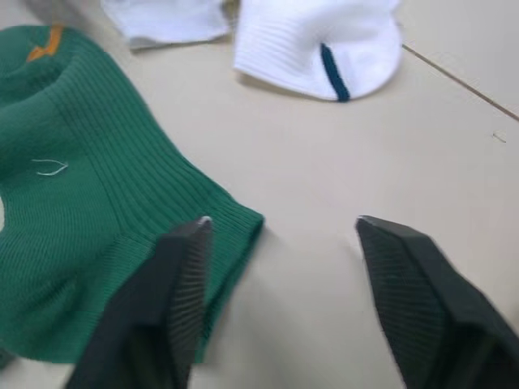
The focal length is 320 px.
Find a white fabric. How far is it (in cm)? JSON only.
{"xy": [148, 23], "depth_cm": 20.4}
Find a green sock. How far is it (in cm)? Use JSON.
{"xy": [96, 182], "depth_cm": 14.8}
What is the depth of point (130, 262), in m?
0.129
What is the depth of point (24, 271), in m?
0.120
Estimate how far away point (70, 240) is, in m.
0.130
